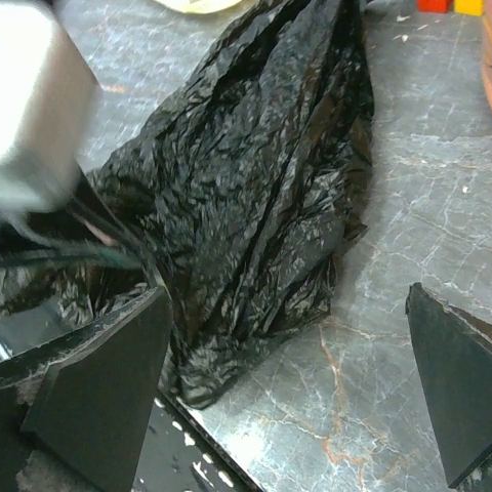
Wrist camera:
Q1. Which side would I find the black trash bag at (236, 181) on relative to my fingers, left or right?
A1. Left.

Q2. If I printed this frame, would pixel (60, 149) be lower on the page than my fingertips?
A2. No.

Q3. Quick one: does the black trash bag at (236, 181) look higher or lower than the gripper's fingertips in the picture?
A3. Higher.

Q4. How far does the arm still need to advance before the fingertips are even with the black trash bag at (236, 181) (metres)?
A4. 0.117 metres.

